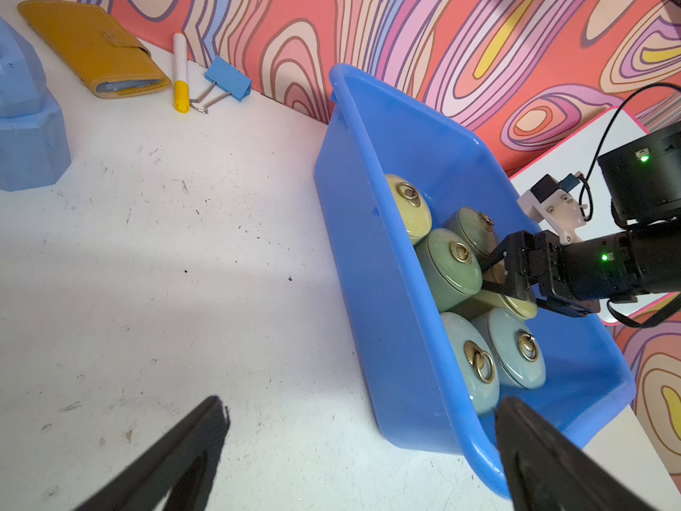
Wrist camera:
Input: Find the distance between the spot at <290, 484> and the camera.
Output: The distance between the lens and the spot at <290, 484> is 21.1 cm.
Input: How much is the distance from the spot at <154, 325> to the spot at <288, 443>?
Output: The distance of the spot at <154, 325> from the spot at <288, 443> is about 12.9 cm.
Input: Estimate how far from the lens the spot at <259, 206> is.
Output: The spot at <259, 206> lies at roughly 32.7 cm from the camera.
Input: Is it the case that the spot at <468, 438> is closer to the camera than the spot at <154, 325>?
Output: Yes.
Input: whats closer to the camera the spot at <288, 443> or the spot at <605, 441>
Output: Comparing the spot at <288, 443> with the spot at <605, 441>, the nearer to the camera is the spot at <288, 443>.
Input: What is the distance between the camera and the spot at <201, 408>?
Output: The spot at <201, 408> appears at a camera distance of 9.2 cm.
